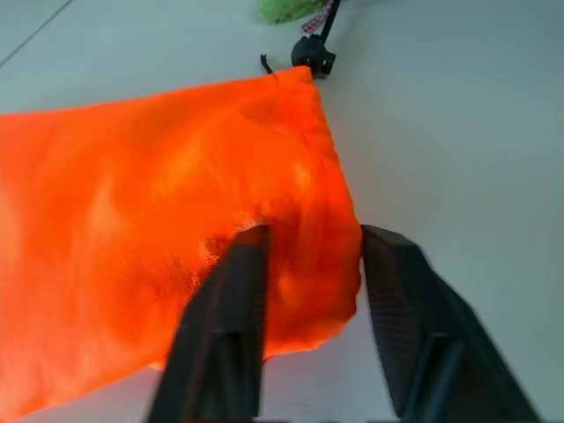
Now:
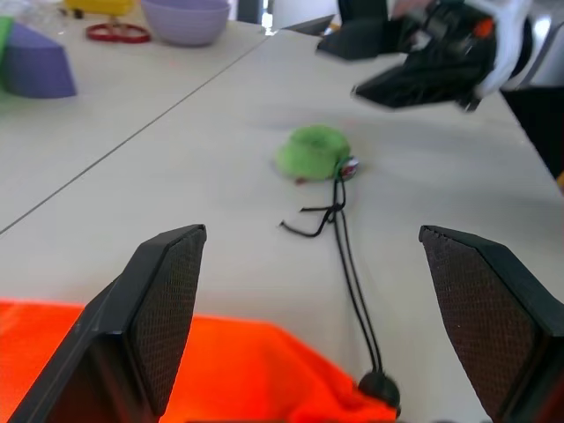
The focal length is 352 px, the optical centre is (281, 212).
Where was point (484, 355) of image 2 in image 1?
on the gripper
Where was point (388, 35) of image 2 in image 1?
out of view
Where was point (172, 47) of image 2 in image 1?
out of view
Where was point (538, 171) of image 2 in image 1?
out of view
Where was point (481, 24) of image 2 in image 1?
out of view
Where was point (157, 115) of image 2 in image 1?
out of view
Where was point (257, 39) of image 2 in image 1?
out of view
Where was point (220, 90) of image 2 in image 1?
out of view
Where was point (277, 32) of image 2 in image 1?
out of view
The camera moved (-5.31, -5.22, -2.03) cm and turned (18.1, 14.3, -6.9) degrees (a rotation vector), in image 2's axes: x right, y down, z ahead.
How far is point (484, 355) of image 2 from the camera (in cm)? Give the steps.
Same point in image 1: it moves with the camera, so can't triangulate
Depth by eye ≈ 7.2 cm
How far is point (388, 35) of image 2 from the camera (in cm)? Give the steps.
Same point in image 1: out of view, so can't triangulate
Depth by eye ≈ 25.4 cm
